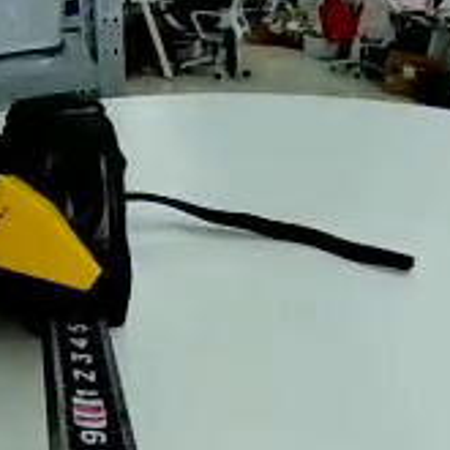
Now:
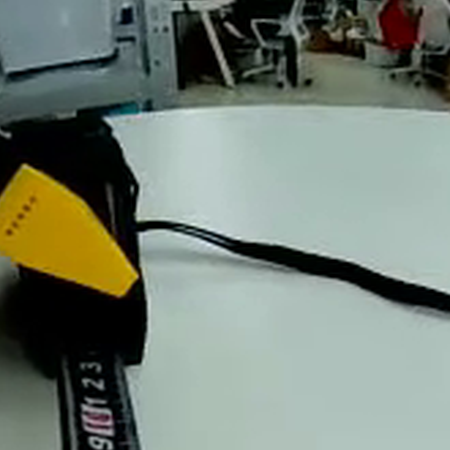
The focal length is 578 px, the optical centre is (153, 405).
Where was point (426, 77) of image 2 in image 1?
[365, 69]
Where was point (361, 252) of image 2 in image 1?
[323, 230]
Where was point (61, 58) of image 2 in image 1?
[8, 48]
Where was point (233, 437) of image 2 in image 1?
[222, 397]
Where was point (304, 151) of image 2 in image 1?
[259, 137]
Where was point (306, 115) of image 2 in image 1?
[254, 103]
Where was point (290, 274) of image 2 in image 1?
[258, 239]
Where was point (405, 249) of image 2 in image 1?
[364, 228]
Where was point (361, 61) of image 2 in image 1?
[300, 53]
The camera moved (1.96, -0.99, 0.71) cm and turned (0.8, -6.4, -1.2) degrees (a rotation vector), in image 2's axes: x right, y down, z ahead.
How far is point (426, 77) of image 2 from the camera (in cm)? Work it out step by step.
Match in image 1: (365, 69)
Lens distortion: too large to triangulate
Depth ≈ 392.0 cm
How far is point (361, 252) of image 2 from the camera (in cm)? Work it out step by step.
Match in image 1: (323, 230)
Lens distortion: too large to triangulate
Depth ≈ 27.9 cm
